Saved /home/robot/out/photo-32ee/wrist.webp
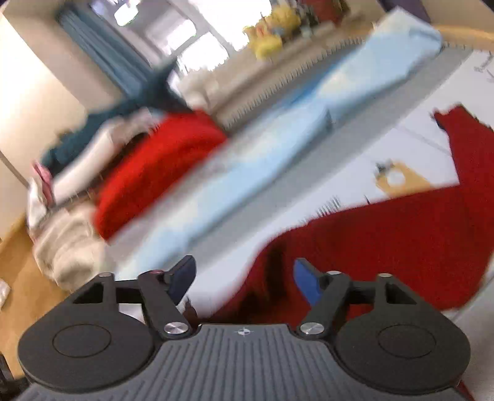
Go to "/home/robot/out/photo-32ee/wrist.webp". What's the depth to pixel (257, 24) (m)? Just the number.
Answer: 0.942
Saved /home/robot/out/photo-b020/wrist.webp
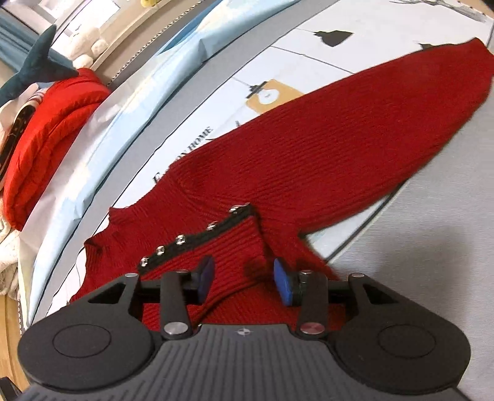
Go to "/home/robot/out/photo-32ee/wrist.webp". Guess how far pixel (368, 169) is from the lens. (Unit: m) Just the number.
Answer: 0.354
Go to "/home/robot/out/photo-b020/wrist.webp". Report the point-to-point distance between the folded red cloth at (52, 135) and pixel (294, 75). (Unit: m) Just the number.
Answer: 0.611
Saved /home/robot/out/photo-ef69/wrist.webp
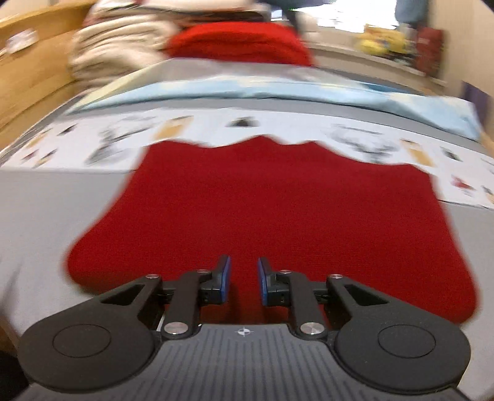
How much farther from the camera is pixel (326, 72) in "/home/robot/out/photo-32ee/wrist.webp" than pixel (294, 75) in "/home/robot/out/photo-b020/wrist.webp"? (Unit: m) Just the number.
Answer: 0.456
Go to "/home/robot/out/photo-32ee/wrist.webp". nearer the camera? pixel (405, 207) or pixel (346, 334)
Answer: pixel (346, 334)
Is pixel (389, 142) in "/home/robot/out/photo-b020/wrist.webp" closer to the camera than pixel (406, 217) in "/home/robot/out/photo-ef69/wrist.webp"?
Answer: yes
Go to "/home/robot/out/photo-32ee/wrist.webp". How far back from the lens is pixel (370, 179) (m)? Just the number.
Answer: 0.338
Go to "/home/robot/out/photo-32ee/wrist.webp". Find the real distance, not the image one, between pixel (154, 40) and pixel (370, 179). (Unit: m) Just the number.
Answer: 1.996
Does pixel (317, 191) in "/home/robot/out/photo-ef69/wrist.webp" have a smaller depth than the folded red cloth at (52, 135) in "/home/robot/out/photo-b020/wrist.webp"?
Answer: yes
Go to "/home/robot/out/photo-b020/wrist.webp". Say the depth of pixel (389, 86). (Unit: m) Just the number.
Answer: 0.195
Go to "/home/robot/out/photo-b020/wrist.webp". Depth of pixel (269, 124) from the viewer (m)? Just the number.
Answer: 0.258
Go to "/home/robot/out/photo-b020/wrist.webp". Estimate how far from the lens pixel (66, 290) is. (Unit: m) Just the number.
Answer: 0.417
